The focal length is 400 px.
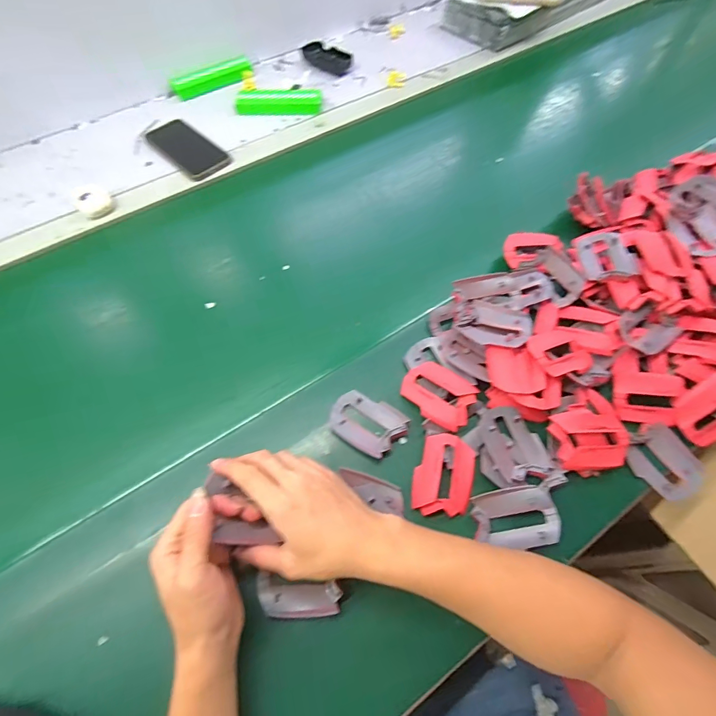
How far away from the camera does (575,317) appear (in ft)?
1.58

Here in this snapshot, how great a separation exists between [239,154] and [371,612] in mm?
667

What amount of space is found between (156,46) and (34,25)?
22.7cm

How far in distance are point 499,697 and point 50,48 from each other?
131.0 centimetres

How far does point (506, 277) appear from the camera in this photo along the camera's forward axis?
1.585 feet

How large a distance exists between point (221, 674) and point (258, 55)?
1.23 meters

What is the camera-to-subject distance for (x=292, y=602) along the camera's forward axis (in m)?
0.36

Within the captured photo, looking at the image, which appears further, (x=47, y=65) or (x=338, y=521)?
(x=47, y=65)

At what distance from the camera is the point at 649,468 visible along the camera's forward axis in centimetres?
42.3

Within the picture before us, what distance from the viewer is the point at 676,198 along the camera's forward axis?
0.53 meters

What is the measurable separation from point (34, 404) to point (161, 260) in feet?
1.52

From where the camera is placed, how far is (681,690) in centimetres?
25.4

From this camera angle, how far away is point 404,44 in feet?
2.68

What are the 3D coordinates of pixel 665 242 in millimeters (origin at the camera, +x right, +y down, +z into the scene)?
(374, -140, 483)

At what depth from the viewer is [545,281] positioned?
1.658ft

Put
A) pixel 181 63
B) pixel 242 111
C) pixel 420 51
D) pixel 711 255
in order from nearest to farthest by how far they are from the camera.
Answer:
pixel 711 255
pixel 242 111
pixel 420 51
pixel 181 63

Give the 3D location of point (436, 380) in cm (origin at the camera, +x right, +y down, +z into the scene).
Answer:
(8.8, 2.5, 44.4)

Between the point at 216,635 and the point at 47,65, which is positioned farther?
the point at 47,65

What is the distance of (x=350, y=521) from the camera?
32.2cm

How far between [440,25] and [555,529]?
97.3cm

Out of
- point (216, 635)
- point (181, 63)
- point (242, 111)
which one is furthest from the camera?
point (181, 63)

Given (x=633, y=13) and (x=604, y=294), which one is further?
(x=633, y=13)

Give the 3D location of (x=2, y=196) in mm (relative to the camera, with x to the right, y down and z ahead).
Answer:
(-546, -249, 611)
